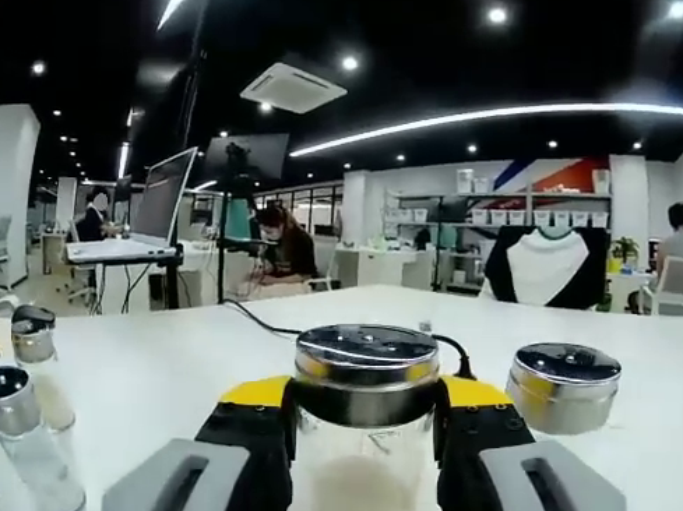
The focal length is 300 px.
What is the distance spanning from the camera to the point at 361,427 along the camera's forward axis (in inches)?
3.47

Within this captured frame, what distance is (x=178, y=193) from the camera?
23.31 inches

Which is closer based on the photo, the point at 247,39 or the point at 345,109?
the point at 247,39

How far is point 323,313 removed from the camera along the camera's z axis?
63.8 cm

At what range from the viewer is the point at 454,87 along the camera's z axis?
120.53 inches

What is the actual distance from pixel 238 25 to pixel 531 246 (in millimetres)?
2869

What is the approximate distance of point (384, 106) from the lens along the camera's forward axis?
3792mm

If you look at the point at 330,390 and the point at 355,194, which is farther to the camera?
the point at 355,194

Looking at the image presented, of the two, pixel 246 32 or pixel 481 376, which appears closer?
pixel 481 376

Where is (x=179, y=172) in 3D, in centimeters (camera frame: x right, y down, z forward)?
(-39.9, -19.7, 62.1)

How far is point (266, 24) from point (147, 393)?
2906mm

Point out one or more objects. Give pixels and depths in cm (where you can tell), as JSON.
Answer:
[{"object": "white table", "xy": [173, 373], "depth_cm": 29.6}, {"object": "glass seasoning bottle", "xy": [368, 450]}, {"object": "short steel-lidded jar", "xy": [564, 387], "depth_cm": 7.7}]

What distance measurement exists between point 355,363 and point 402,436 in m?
0.035

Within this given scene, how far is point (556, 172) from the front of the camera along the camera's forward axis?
3846 millimetres

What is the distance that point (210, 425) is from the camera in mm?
68

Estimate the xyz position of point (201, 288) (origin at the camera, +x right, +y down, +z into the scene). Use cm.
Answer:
(-96.0, 22.8, 185.7)

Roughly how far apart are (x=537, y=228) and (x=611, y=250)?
78.20 inches

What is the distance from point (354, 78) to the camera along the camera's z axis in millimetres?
3085
